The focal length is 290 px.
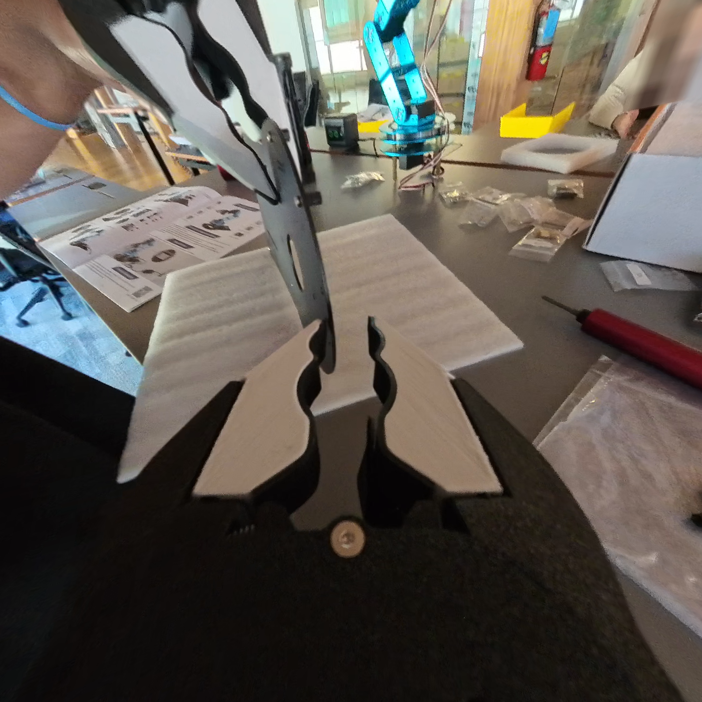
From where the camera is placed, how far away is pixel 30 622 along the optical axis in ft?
0.48

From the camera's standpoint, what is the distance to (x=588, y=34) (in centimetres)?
305.4

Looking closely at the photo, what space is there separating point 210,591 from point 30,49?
1.159ft

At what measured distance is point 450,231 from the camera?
36.9 centimetres

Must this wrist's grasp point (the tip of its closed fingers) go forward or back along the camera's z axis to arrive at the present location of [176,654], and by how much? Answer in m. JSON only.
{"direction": "back", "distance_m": 0.113}

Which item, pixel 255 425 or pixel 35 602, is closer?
pixel 255 425

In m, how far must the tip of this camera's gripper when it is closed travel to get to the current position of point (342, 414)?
0.09

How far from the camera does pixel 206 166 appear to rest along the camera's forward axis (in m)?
2.79

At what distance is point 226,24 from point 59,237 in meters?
0.62

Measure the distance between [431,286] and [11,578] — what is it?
34.0 cm

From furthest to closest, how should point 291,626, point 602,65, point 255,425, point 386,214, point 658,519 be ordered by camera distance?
point 602,65 > point 386,214 > point 658,519 > point 255,425 > point 291,626

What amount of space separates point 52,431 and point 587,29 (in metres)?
5.04

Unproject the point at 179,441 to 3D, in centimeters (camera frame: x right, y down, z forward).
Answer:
(-4.3, 2.3, 7.4)

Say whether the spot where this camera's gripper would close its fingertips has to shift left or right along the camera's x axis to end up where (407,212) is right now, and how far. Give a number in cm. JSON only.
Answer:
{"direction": "right", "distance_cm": 8.2}

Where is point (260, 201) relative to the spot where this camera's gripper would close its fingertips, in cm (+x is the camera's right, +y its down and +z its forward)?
(-8.1, -12.0, 11.3)

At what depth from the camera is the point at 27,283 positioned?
2.93 metres

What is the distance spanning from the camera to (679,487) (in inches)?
6.05

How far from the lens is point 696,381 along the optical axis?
184mm

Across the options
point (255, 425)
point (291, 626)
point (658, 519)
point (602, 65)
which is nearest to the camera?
point (291, 626)

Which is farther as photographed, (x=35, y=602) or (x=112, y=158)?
(x=112, y=158)

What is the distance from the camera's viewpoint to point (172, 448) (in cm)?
7.2

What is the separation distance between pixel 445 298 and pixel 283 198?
17.3 centimetres

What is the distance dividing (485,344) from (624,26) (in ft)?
21.00

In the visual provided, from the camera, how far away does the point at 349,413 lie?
21.1 centimetres

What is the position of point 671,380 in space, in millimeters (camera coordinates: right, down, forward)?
(211, 19, 194)

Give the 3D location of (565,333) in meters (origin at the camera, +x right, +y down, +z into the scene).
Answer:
(0.170, -0.014, 0.234)

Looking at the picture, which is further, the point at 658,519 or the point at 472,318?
the point at 472,318
